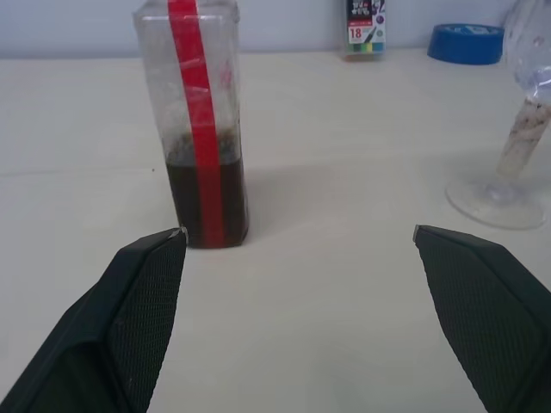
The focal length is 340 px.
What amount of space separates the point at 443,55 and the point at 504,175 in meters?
0.431

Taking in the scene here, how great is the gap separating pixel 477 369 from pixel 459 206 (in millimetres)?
198

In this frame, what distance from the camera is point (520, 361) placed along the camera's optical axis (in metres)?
0.061

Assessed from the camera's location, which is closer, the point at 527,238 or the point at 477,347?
the point at 477,347

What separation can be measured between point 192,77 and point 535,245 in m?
0.229

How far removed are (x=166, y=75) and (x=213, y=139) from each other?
0.037 metres

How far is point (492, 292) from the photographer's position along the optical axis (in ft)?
0.225

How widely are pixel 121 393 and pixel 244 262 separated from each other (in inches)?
5.70

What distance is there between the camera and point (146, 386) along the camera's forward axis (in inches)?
2.78

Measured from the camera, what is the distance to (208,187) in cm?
18.8

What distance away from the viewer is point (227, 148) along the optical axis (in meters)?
0.177

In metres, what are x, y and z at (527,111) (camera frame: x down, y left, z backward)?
(-0.060, -0.156, -0.208)

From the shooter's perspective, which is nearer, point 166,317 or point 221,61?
point 166,317

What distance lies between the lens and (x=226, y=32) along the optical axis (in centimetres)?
14.9

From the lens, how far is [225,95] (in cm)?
16.2

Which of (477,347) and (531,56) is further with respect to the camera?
(531,56)

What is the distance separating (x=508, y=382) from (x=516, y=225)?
20.4 cm

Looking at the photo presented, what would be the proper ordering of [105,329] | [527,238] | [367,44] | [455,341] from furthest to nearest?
[367,44] > [527,238] > [455,341] > [105,329]

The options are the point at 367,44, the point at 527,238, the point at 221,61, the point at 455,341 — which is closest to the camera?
the point at 455,341

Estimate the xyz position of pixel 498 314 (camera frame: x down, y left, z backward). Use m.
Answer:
(0.021, -0.044, -0.067)

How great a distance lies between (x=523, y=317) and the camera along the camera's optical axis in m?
0.060

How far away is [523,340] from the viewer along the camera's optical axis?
6.0 centimetres

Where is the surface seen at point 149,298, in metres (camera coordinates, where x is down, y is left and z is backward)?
(0.019, 0.027, -0.073)
